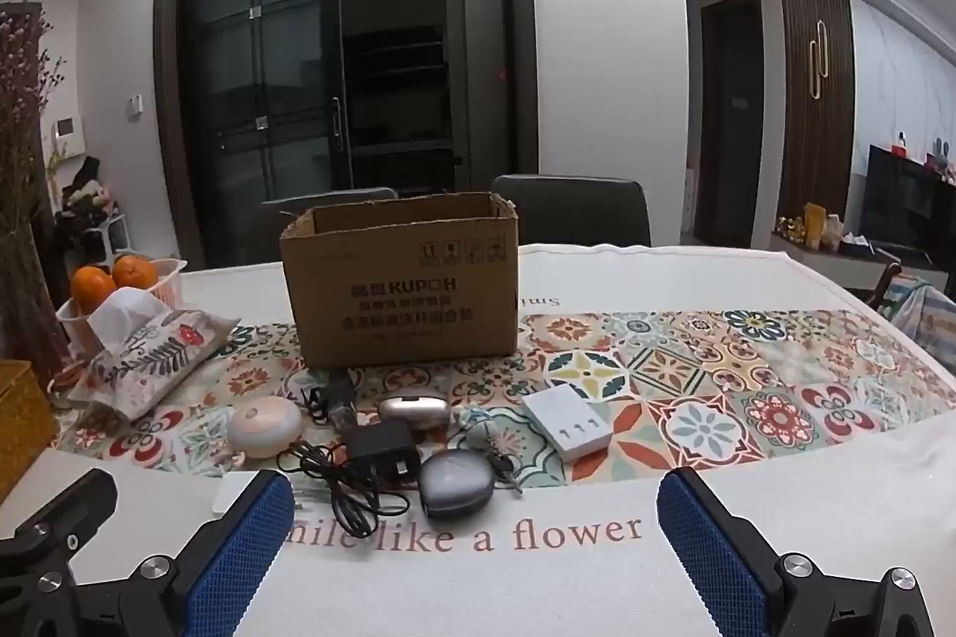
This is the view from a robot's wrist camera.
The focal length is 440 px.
[request] To find the fabric tissue pouch at pixel (127, 381) in the image after spotting the white charger at pixel (560, 413), should I look left or right?
[reply] Left
[request] From the camera's viewpoint, should the white charger at pixel (560, 413) be moved left or right to close the sideways gap to the fabric tissue pouch at pixel (127, 381)?
[reply] Left
[request] If you moved each item into the custom-cut foam slot meant for the other, which would refuse to go in, the white charger at pixel (560, 413) or the brown cardboard box at pixel (405, 280)?
[reply] The brown cardboard box
[request] If a camera held a short fixed distance away must tile images to capture a whole object, which of the white charger at pixel (560, 413) or the brown cardboard box at pixel (405, 280) would need fewer tiles?
[reply] The white charger
